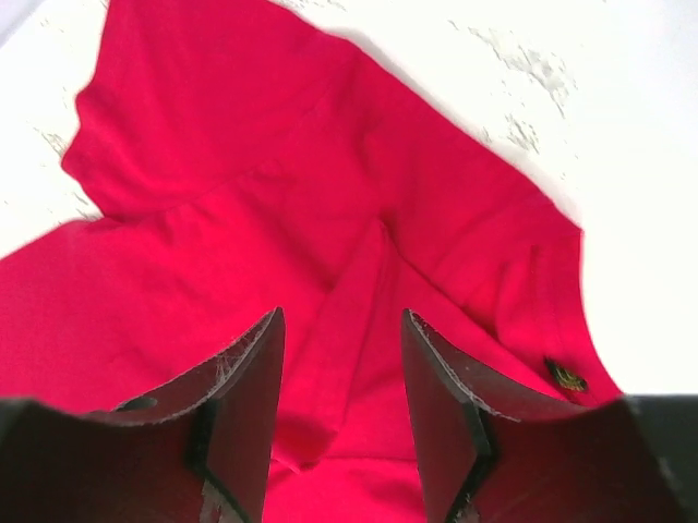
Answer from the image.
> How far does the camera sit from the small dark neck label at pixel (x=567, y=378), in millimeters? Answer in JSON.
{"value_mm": 217}
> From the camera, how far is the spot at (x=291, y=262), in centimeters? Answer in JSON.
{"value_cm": 26.0}
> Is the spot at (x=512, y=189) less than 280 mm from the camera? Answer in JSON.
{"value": true}
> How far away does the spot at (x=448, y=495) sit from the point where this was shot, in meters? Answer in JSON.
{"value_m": 0.081}
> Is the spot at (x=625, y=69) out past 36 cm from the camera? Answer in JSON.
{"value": false}
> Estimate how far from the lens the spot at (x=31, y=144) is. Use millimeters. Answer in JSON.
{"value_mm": 311}
